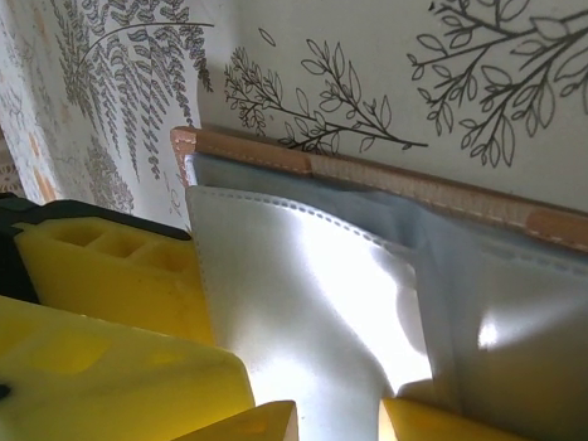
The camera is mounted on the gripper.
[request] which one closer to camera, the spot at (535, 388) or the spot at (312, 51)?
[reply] spot at (535, 388)
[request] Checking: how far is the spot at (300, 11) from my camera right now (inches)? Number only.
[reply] 3.4
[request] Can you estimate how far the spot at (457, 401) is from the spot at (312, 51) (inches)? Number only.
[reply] 2.6
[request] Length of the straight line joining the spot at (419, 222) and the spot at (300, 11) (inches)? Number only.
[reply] 1.7
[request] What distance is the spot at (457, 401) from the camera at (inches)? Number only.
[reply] 3.1
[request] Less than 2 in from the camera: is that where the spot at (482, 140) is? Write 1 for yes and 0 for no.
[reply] 0
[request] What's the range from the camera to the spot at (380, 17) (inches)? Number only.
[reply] 2.8
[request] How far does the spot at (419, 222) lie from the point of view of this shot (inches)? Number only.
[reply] 2.9
